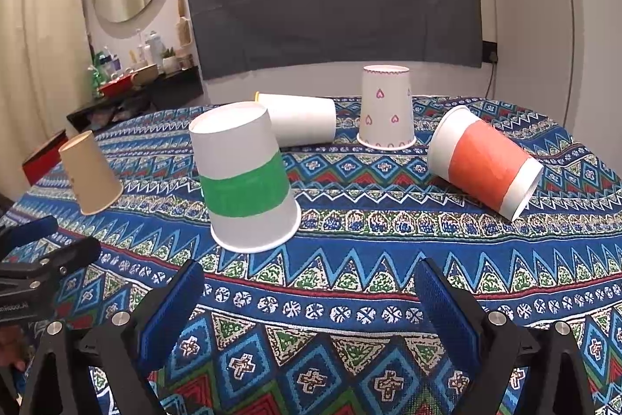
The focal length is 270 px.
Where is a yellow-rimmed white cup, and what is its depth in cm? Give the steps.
Location: (302, 119)
Edge pixels: (292, 146), (296, 95)
Span in pixels = sqrt((296 - 292)**2 + (146 - 95)**2) = 51 px
True span ~ 6.0 cm
Depth = focal length * true span / span in pixels = 270 * 6.0 / 51 = 31.8 cm
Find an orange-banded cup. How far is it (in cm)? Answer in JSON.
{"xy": [489, 163], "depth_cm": 17.0}
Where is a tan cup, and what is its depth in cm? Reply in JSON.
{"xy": [90, 172], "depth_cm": 24.0}
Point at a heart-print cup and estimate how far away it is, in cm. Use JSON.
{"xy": [385, 108], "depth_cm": 28.0}
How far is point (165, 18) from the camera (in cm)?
91.1
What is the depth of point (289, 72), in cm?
99.0
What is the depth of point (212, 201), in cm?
17.5
